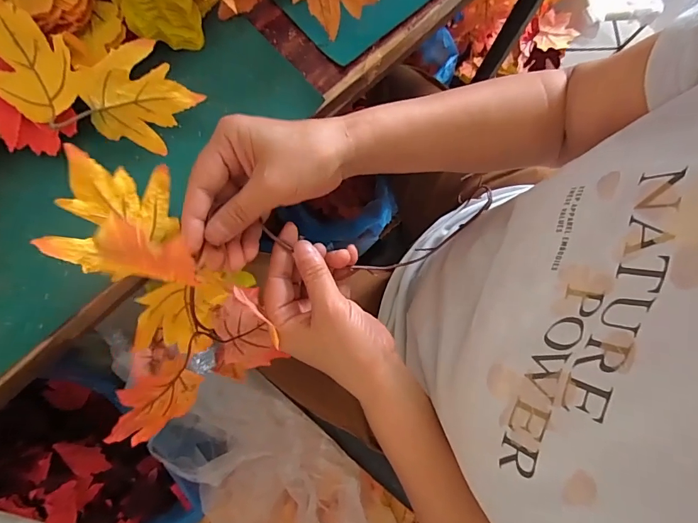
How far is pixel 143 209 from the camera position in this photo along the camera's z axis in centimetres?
29.3

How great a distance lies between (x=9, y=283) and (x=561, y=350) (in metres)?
0.404

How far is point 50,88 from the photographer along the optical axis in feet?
1.040

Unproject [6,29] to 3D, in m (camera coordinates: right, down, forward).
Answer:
(-0.265, -0.180, 0.305)

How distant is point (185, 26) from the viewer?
0.349 meters

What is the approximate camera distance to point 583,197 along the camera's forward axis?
0.249 meters

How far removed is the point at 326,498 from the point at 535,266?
451mm

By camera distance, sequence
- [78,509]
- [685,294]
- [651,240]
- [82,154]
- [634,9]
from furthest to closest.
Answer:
[634,9] > [78,509] > [82,154] > [651,240] > [685,294]

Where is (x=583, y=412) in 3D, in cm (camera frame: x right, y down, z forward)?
(11.3, 7.2, 19.8)

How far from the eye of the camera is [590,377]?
20.2 centimetres

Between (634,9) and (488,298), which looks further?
(634,9)

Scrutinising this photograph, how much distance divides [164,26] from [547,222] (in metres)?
0.345

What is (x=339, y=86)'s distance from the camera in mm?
367

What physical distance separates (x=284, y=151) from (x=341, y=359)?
14.3 cm

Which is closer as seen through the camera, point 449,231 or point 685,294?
point 685,294

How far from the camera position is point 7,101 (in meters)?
0.322

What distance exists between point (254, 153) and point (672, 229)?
0.757 ft

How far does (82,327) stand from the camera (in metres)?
0.340

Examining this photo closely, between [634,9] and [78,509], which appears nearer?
[78,509]

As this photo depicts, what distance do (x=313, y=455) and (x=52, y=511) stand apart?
48.6 cm

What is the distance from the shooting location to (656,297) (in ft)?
0.643

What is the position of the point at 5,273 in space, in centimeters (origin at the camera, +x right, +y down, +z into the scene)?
(-28.0, 1.0, 32.4)

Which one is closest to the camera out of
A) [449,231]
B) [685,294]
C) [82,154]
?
[685,294]
